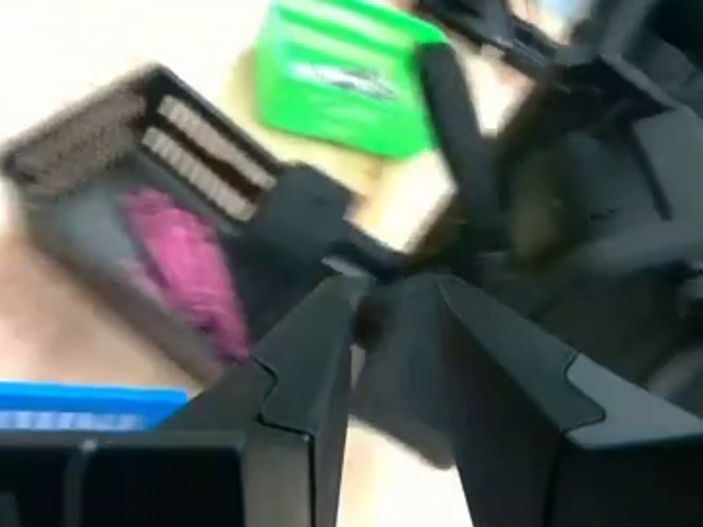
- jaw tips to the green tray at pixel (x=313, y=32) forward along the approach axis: 406 mm
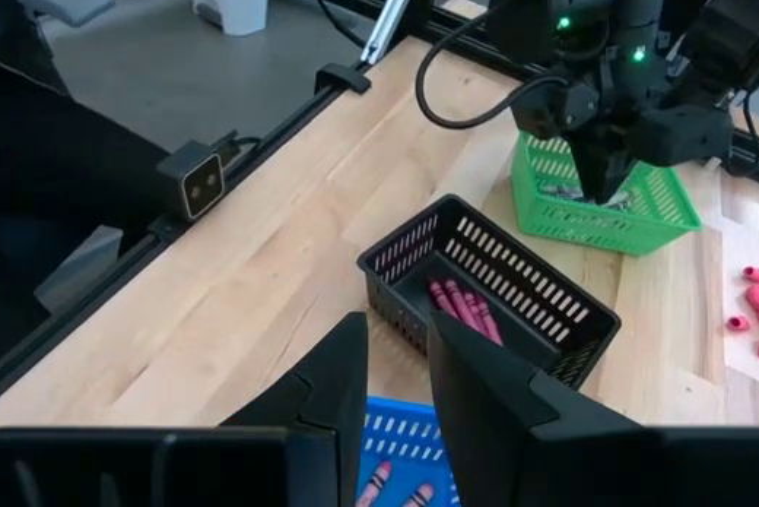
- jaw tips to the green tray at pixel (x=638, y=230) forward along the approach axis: 298 mm
